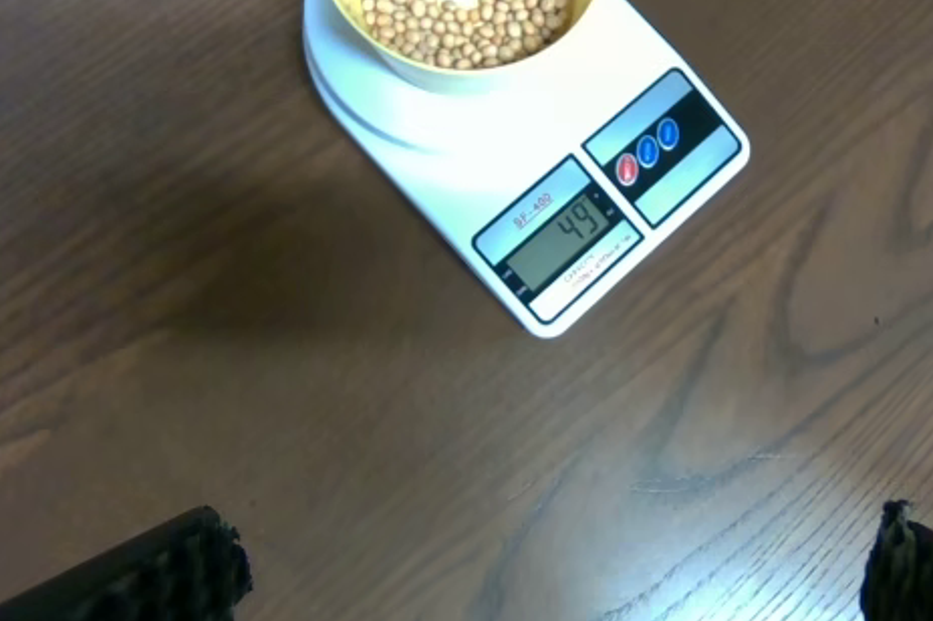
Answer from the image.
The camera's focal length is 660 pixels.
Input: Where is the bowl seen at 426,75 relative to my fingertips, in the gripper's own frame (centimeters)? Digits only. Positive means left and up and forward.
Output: (5.5, 4.6, 21.5)
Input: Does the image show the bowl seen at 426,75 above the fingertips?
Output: yes
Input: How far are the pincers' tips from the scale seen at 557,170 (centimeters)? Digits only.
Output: 25.1
